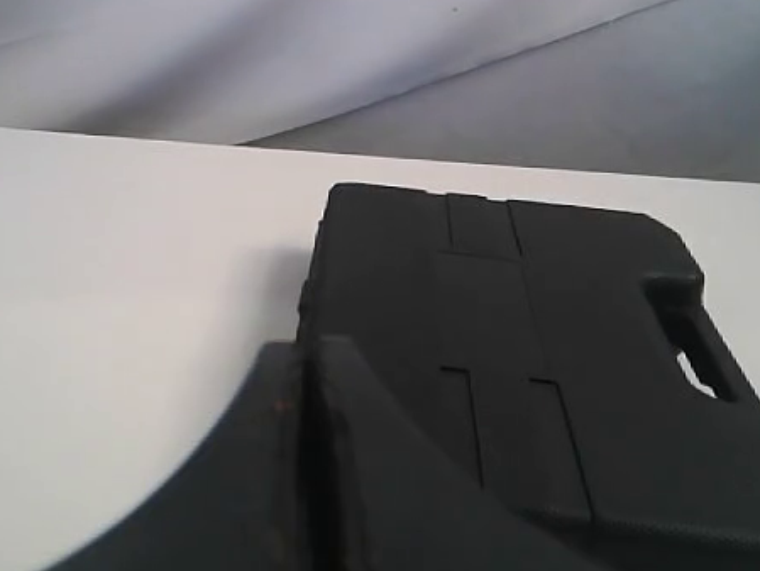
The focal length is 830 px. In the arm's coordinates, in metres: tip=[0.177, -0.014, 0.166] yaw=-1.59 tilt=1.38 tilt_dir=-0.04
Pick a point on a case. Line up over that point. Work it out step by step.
Case: at (572, 370)
Where the gripper would land: below the picture
Error right in the picture ~ 0.133 m
Error up in the picture ~ 0.193 m
Picture right, in the arm's axes = (cos(yaw), sin(yaw)) = (cos(-1.59), sin(-1.59)) = (-0.019, -1.000)
Picture up, in the arm's axes = (-sin(yaw), cos(yaw)) = (1.000, -0.019)
Move = error right * picture right + error up * picture up = 0.133 * (-0.019, -1.000) + 0.193 * (1.000, -0.019) = (0.190, -0.137) m
Target = tip + move = (0.177, -0.014) + (0.190, -0.137) = (0.367, -0.151) m
Length of the move = sqrt(0.190**2 + (-0.137)**2) = 0.234 m
Lined up before the move (within 0.02 m)? 0.234 >= 0.02, so no
